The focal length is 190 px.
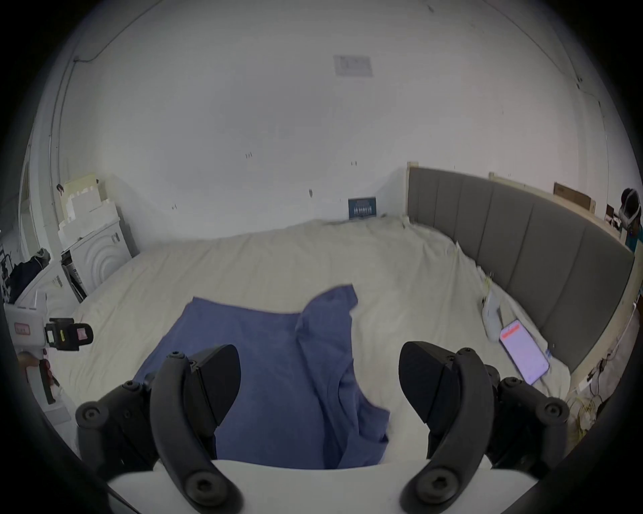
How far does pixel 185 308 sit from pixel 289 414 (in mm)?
467

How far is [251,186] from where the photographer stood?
106.0 cm

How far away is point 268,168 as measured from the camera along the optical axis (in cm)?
102.0

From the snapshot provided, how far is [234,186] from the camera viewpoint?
3.440 feet

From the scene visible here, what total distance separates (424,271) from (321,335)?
383mm

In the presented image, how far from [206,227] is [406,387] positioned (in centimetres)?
138.9

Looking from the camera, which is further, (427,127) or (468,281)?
(427,127)

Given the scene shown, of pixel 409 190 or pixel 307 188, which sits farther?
pixel 307 188

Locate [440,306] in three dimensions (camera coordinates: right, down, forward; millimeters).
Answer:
(303, 124, 417)

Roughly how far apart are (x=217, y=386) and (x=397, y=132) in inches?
51.28

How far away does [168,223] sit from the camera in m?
1.111

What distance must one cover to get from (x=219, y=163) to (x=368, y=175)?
3.020ft

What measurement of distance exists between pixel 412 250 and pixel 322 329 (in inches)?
18.49

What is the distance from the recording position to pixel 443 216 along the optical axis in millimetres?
688

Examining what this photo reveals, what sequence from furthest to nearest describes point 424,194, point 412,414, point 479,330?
point 424,194 > point 479,330 > point 412,414

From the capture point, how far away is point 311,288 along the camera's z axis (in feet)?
1.819

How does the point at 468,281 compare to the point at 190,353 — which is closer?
the point at 190,353

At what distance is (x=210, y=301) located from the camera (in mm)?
525

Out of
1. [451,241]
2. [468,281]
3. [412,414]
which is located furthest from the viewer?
[451,241]

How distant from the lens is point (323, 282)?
0.571 meters

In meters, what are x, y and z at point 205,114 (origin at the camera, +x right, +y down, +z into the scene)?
(-0.721, -0.882, 0.808)

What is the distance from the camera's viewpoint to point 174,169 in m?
0.945

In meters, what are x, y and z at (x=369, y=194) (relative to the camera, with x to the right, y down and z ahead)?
(0.294, -0.393, 1.122)
